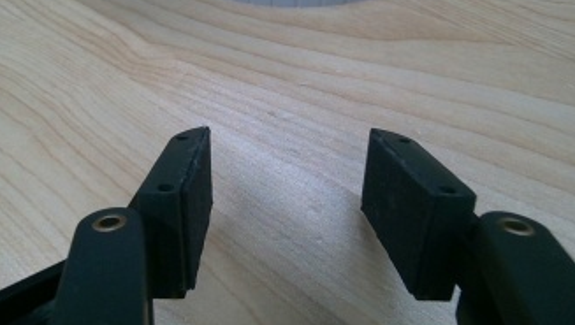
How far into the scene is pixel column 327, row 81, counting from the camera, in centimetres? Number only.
13.9
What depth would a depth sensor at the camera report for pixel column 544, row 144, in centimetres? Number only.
12.5
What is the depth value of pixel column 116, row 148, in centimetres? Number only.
12.7
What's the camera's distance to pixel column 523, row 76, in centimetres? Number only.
13.8
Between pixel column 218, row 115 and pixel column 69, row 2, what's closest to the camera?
pixel column 218, row 115
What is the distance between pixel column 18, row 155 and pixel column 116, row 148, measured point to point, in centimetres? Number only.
3.6
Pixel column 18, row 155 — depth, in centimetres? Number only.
12.6
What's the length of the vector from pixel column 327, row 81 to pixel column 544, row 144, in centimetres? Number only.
7.1
